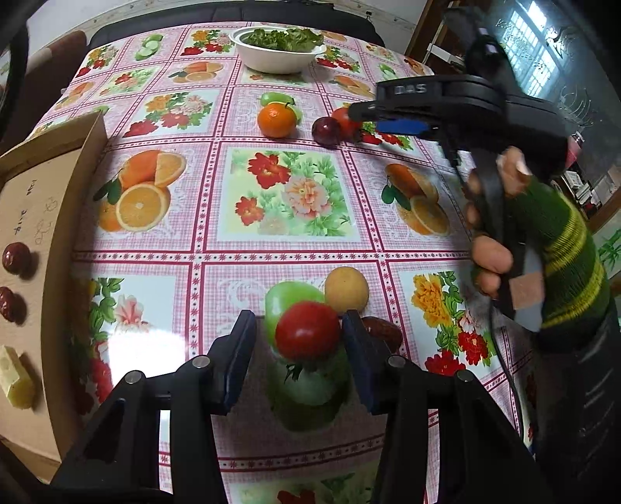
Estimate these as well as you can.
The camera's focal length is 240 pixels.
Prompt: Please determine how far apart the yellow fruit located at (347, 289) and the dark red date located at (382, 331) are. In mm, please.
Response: 32 mm

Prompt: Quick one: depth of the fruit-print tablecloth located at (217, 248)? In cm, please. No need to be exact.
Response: 14 cm.

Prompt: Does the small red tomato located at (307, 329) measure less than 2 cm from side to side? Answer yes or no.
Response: No.

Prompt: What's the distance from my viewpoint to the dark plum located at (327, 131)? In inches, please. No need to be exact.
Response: The depth is 8 in.

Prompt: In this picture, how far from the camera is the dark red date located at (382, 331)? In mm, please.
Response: Looks like 121 mm.

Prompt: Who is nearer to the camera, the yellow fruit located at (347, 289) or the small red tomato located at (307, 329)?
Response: Should be the small red tomato.

